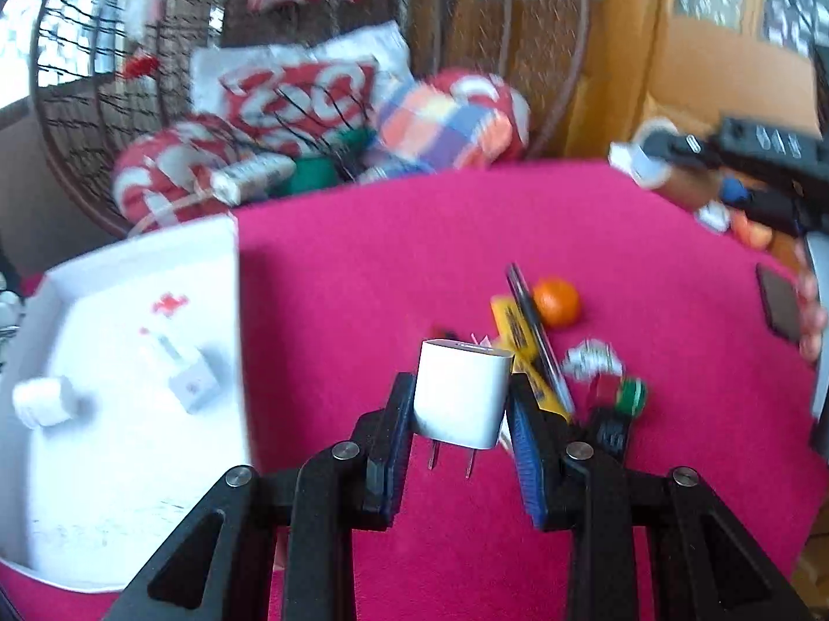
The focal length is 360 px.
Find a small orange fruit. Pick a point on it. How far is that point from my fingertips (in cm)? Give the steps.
Where the fingertips would meet: at (458, 392), depth ≈ 13.1 cm
Small orange fruit: at (556, 300), depth ≈ 26.3 cm
Forward = object depth - fingertip depth = 26.3 - 13.1 = 13.2 cm
Right of the fingertips ≈ 7.3 cm
Down from the fingertips ≈ -3.4 cm
Total distance = sqrt(forward^2 + right^2 + down^2) = sqrt(13.2^2 + 7.3^2 + (-3.4)^2) = 15.5 cm
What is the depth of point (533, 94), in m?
0.624
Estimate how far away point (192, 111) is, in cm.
57.0
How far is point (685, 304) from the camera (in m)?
0.319
